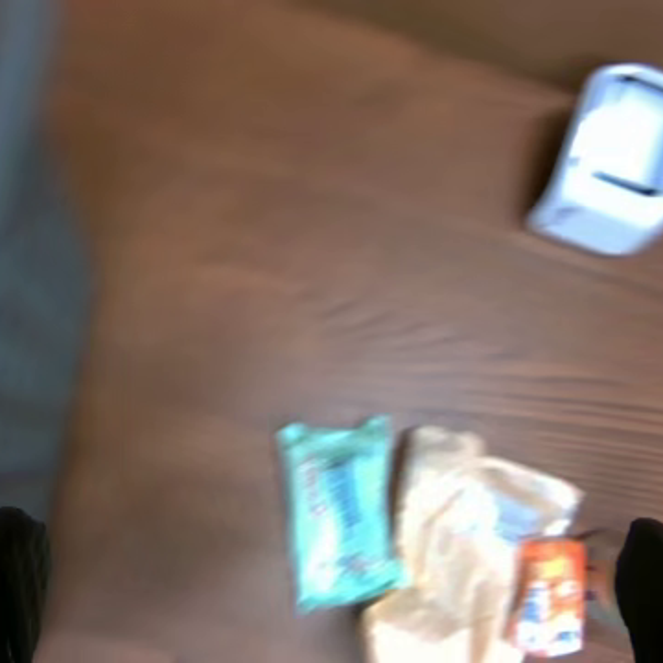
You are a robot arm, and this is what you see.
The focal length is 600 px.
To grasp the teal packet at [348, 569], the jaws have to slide right.
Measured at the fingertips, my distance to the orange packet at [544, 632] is 0.380 meters.
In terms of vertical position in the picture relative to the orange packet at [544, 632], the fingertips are further up.
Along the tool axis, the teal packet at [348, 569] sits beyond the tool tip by 0.230 meters.
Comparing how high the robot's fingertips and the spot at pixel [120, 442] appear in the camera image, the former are lower.
